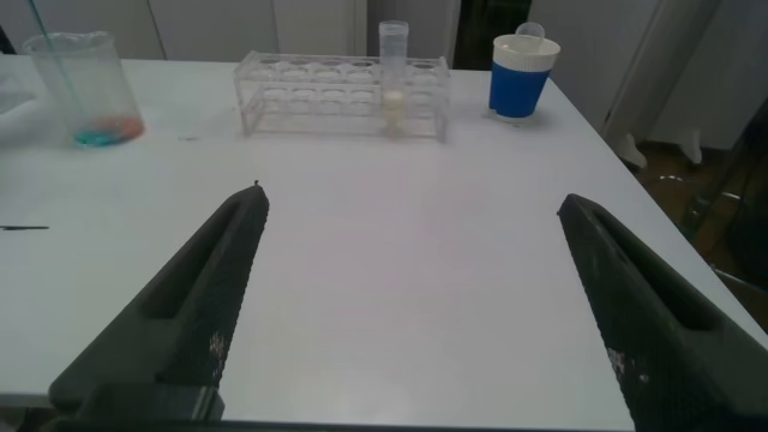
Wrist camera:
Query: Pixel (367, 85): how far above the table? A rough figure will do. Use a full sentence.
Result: Measured up from the table, pixel (367, 85) is at 0.05m.
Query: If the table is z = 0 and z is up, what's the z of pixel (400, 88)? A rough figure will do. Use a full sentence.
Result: Measured up from the table, pixel (400, 88) is at 0.05m.
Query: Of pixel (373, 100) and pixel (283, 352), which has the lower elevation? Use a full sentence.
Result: Of pixel (373, 100) and pixel (283, 352), pixel (283, 352) is lower.
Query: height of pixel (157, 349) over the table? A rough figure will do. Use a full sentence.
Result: Relative to the table, the height of pixel (157, 349) is 0.16m.
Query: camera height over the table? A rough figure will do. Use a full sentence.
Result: The camera is 0.23m above the table.
